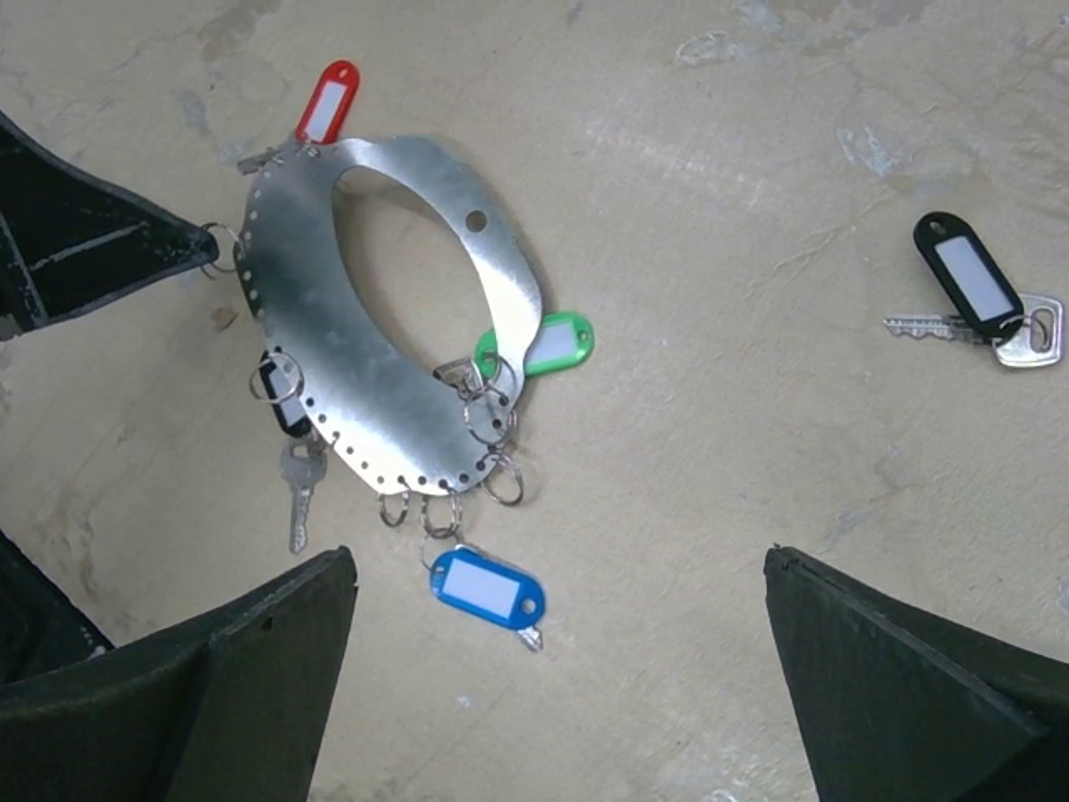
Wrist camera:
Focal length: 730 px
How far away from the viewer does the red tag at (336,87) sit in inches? 13.7
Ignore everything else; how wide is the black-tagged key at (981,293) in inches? 0.8
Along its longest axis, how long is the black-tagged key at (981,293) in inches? 1.9
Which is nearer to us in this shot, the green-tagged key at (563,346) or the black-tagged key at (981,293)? black-tagged key
